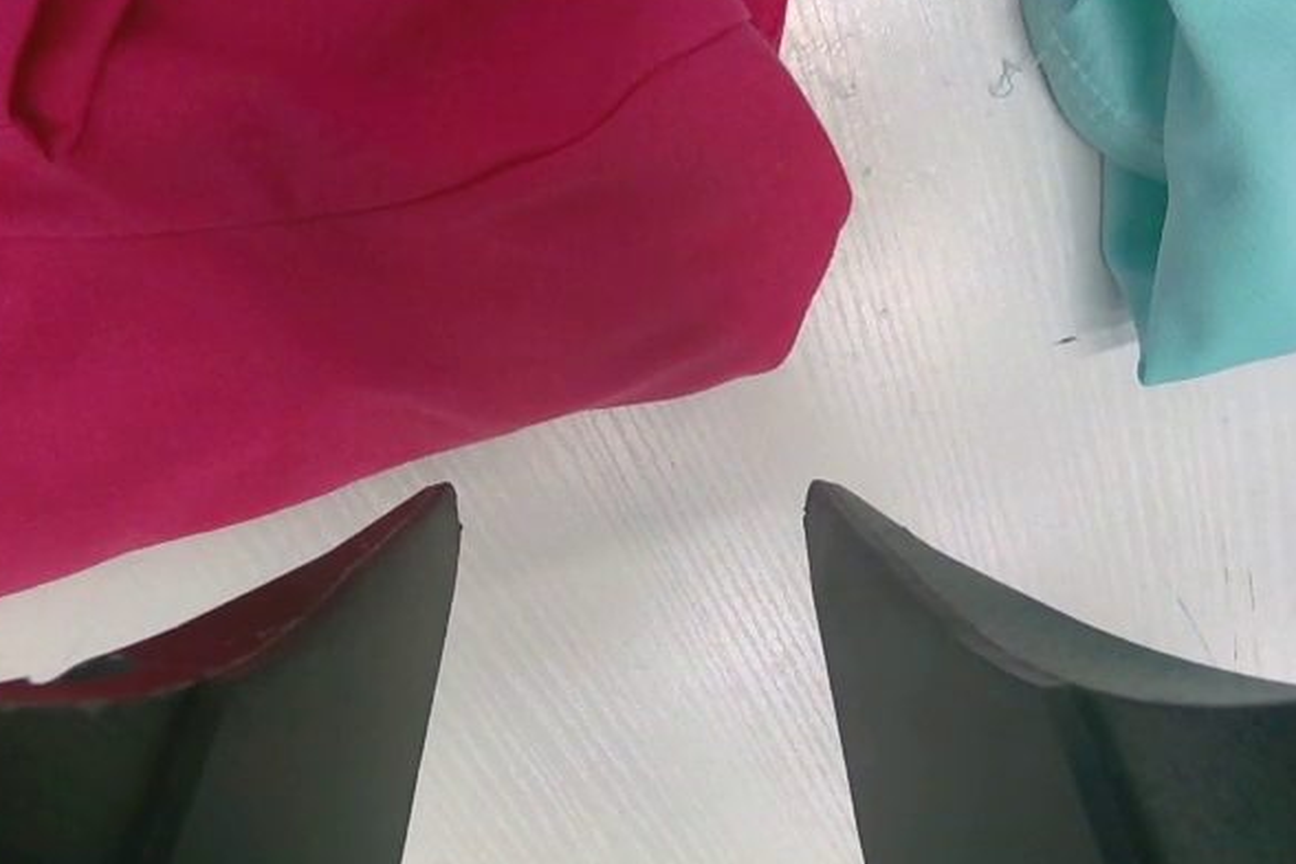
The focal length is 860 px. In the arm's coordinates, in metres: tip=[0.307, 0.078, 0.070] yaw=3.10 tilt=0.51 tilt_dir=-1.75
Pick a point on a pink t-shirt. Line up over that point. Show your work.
Pink t-shirt: pixel (344, 172)
Where the gripper would land: (618, 415)
Offset right in the image ≈ -0.052 m
Offset up in the image ≈ 0.052 m
Image right, in the arm's axes = (cos(yaw), sin(yaw)) = (cos(3.10), sin(3.10)) = (-0.999, 0.042)
Image up, in the arm's axes = (-sin(yaw), cos(yaw)) = (-0.042, -0.999)
Move = offset right * image right + offset up * image up = -0.052 * (-0.999, 0.042) + 0.052 * (-0.042, -0.999) = (0.050, -0.054) m
Target = tip + move = (0.307, 0.078) + (0.050, -0.054) = (0.357, 0.024) m
Distance to move = sqrt(0.050^2 + (-0.054)^2) = 0.074 m
Lined up before the move (within 0.02 m)? 0.074 >= 0.02, so no
